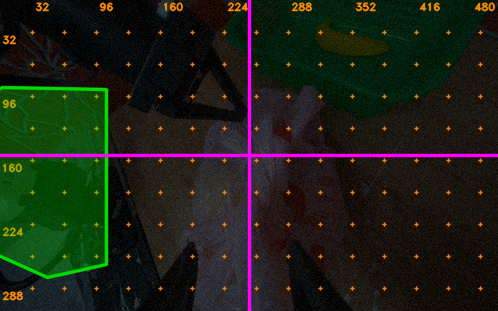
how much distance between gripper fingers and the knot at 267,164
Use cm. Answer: 8.0 centimetres
